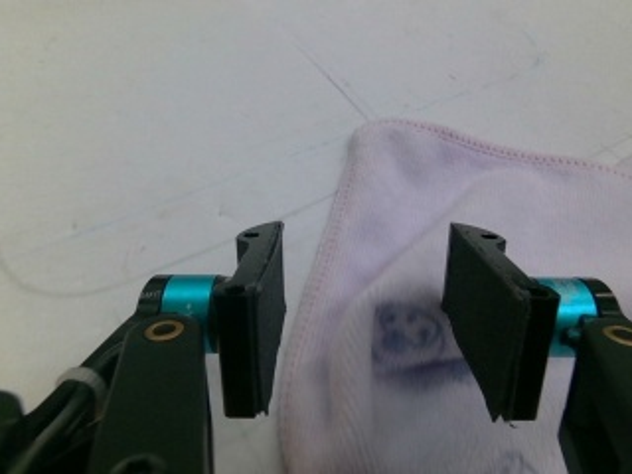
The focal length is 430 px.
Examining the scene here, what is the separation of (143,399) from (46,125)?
0.152 meters

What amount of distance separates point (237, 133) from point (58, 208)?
0.071 m

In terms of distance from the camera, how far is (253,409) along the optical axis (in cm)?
7.6

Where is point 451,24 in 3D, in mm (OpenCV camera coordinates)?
(79, -124, 247)

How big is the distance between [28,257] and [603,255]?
0.196 m

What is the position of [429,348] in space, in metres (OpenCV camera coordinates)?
(0.029, 0.028, 0.109)

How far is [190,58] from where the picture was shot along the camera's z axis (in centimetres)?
20.1

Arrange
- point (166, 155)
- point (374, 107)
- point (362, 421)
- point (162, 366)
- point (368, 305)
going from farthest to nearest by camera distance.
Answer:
point (374, 107) → point (166, 155) → point (368, 305) → point (362, 421) → point (162, 366)

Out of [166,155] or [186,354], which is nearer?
[186,354]

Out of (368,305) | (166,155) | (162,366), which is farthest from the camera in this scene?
(166,155)

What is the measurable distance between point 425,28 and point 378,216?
0.473 ft

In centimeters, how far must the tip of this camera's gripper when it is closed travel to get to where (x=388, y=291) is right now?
1.4

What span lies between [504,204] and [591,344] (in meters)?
0.110

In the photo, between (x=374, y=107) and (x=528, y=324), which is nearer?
(x=528, y=324)

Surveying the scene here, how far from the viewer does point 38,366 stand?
11.5 cm

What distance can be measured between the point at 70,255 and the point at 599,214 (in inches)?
7.58

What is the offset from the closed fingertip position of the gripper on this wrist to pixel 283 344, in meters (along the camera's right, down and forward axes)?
(-0.021, 0.024, 0.012)

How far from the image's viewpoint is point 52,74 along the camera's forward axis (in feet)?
0.604

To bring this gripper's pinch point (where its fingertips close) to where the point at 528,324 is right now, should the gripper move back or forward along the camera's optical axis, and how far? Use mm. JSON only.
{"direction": "back", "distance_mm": 44}

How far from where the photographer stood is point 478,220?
16.0cm

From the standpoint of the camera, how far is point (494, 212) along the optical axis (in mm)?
163

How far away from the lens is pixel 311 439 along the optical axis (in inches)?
3.70

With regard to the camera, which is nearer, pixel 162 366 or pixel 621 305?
pixel 162 366

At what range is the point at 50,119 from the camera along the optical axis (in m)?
0.168

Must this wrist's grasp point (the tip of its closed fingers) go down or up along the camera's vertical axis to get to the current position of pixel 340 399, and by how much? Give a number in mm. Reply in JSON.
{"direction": "down", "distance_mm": 29}

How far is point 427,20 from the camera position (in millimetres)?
246

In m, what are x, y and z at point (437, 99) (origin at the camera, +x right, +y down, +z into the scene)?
(0.058, -0.065, 0.202)
